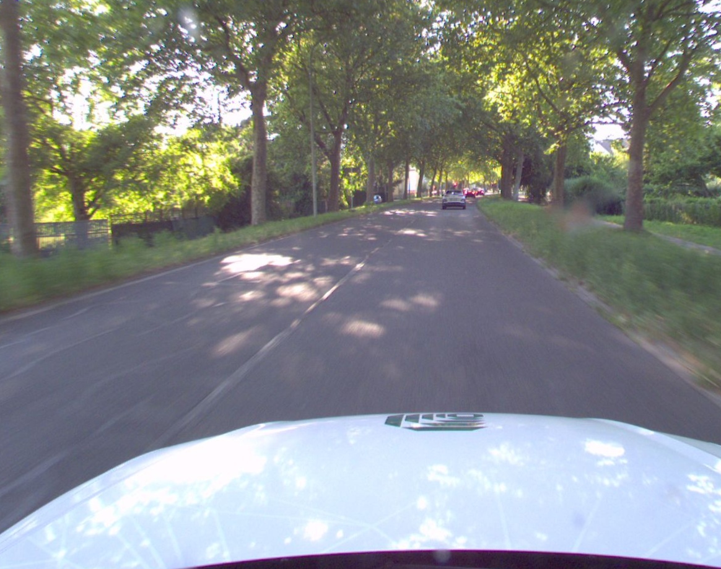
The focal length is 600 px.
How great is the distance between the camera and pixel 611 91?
24.7 meters

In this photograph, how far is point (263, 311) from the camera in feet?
26.1

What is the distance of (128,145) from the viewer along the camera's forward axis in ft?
89.1

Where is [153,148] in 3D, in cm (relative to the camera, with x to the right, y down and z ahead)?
(-1013, -678, 3044)

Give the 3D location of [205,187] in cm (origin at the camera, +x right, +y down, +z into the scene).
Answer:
(-844, -542, 3425)

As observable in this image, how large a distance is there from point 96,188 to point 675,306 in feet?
97.2

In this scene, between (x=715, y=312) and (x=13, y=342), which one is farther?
(x=13, y=342)

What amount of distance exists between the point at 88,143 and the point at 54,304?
19617 millimetres

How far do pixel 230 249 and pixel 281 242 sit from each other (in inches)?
90.3

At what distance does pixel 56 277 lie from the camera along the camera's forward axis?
9.81 metres

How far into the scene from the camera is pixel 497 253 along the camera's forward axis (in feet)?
45.2

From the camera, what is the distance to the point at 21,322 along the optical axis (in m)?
7.81

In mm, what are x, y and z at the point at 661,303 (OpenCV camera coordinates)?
(3213, 209, 6172)

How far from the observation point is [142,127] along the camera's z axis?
26746 millimetres

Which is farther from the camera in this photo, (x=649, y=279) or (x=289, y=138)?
(x=289, y=138)

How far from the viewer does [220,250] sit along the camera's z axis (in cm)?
1546

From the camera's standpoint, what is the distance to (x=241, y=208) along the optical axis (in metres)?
39.6

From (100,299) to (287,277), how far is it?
2930mm

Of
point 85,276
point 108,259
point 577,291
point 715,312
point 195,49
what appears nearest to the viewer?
point 715,312

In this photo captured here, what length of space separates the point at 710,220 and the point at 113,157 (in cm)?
3170

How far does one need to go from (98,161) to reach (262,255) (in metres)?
15.6

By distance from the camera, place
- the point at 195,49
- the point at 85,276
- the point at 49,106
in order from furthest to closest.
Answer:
the point at 49,106
the point at 195,49
the point at 85,276

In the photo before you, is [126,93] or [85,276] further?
[126,93]
